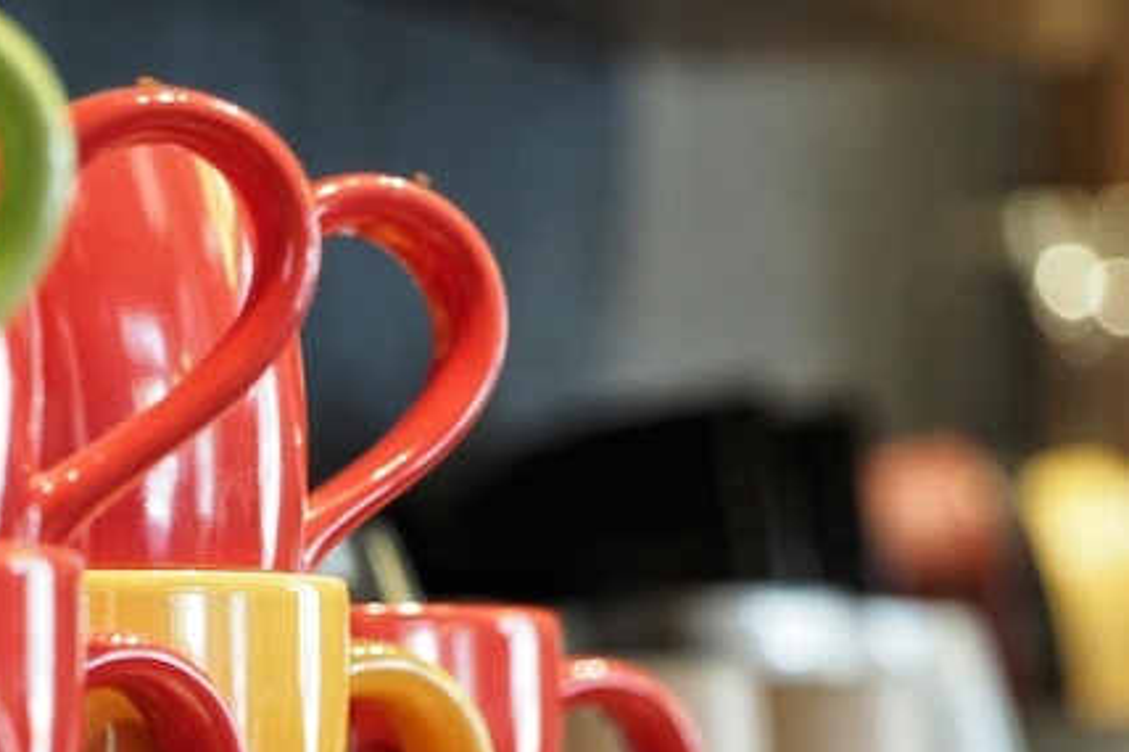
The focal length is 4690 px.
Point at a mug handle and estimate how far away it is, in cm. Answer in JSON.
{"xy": [254, 320], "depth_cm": 76.3}
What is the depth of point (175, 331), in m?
0.81
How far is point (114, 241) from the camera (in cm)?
82.1
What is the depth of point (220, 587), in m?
0.77
